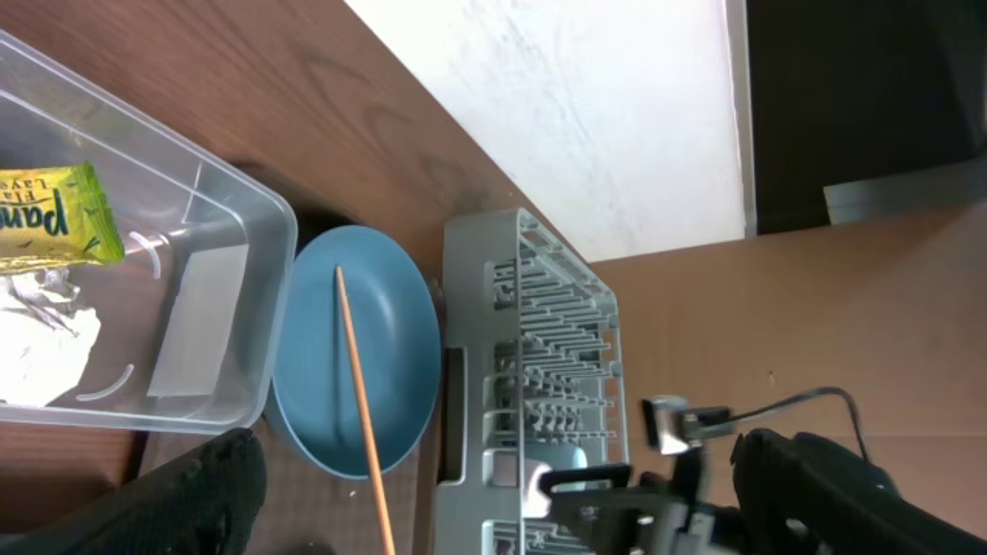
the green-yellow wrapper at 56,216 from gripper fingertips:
25.1 centimetres
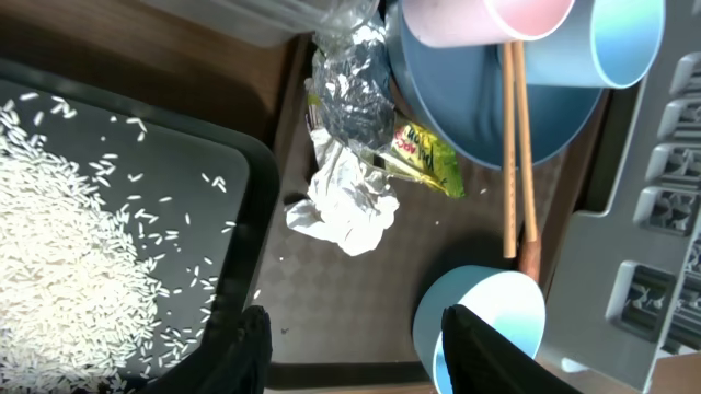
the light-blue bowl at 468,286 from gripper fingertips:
19.5 centimetres
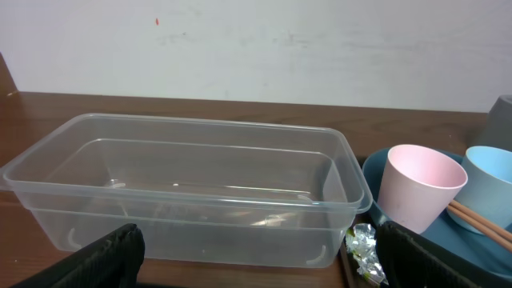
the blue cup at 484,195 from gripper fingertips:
30.0 centimetres
